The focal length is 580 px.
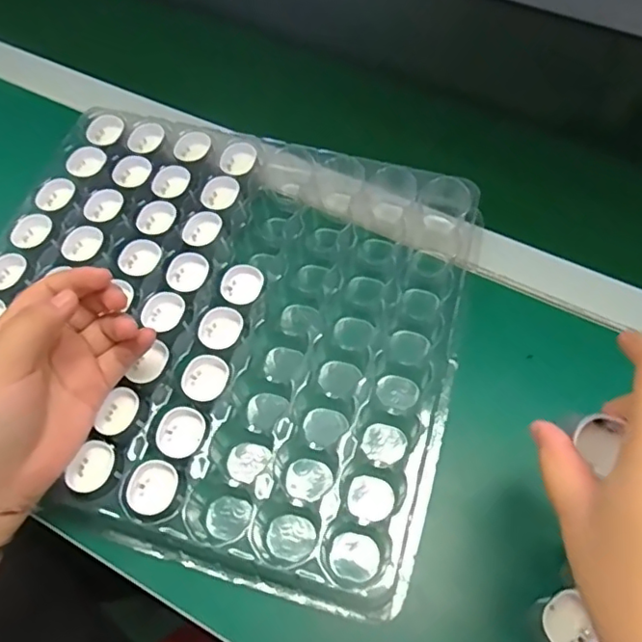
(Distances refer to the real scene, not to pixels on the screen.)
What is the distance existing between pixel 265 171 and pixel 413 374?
0.195 meters

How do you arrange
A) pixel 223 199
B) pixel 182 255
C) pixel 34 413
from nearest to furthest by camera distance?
1. pixel 34 413
2. pixel 182 255
3. pixel 223 199

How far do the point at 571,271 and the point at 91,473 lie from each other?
36.7cm

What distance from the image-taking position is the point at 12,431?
11.57 inches

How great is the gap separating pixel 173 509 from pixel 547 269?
0.317 meters

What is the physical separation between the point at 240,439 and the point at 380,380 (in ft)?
0.336

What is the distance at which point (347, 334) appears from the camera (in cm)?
42.4

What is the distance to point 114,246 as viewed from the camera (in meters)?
0.416

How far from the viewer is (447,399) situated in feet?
1.309

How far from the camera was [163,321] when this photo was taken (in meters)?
0.404

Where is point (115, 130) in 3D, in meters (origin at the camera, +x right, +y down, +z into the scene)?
(-0.170, -0.157, 0.480)

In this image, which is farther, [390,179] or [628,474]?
[390,179]

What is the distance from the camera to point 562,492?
0.790ft

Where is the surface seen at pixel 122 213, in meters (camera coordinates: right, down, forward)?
(-0.147, -0.080, 0.431)

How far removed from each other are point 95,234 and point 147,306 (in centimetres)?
7.8

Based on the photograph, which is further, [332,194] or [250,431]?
[332,194]

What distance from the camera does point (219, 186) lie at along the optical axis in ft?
1.474

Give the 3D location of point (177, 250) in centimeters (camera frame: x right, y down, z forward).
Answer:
(-10.2, -5.1, 41.5)

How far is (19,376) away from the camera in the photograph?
11.44 inches

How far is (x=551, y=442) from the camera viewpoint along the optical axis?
263mm

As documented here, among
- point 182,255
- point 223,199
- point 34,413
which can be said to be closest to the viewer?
point 34,413

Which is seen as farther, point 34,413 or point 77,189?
point 77,189

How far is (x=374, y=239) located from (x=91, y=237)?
0.698ft
